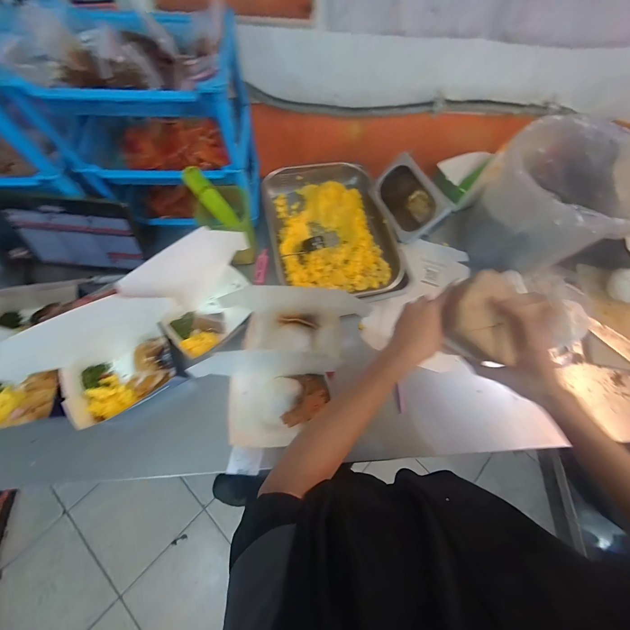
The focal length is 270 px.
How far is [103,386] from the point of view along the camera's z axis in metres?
0.513

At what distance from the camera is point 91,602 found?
104.1 cm

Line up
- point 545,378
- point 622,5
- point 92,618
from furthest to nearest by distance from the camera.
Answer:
point 92,618 → point 622,5 → point 545,378

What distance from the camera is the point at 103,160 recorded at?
1.742 ft

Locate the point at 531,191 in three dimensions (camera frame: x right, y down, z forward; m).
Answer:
(0.376, -0.215, 0.467)

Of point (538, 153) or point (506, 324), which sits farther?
point (538, 153)

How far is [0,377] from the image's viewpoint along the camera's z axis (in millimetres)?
491

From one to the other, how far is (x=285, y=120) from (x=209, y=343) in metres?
0.554

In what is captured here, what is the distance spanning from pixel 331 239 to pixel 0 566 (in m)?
1.780

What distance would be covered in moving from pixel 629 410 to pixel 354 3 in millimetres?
945

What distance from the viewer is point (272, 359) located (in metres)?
0.526

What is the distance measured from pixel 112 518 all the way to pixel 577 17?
2.025 metres

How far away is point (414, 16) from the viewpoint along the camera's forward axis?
1.589 feet

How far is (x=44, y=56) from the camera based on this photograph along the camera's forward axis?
393mm

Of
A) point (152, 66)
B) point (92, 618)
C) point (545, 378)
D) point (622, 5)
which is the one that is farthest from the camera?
point (92, 618)

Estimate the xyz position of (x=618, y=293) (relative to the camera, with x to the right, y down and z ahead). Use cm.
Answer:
(68.5, -4.9, 60.6)

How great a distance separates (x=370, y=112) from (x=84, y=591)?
1893 mm

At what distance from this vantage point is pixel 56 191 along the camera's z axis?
19.27 inches

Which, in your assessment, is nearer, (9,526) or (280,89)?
(280,89)

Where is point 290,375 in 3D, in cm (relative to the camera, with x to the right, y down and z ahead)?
(-4.7, 11.8, 52.7)

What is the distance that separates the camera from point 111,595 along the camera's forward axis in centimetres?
105.7

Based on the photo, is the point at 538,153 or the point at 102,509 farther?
the point at 102,509

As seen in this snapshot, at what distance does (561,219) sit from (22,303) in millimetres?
1030
